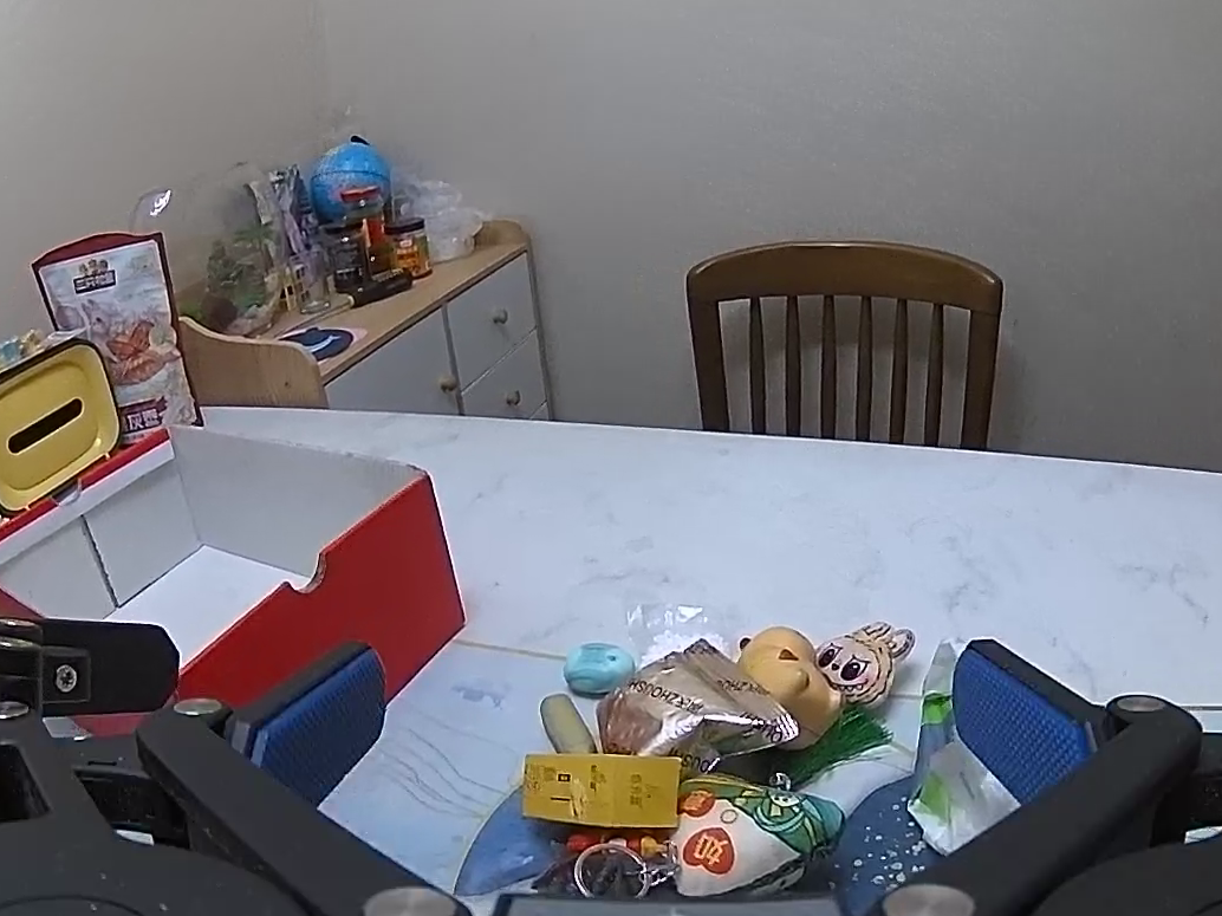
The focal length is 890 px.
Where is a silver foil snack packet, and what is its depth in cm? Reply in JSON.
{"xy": [691, 702], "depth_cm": 39.5}
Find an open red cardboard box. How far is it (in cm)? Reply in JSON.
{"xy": [396, 584], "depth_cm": 47.8}
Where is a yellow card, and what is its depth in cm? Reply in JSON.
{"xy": [599, 787], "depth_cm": 34.2}
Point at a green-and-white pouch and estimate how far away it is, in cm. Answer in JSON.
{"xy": [951, 785], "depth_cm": 35.7}
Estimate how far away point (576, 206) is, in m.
1.377
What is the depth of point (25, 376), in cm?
67.7
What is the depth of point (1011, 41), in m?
1.098
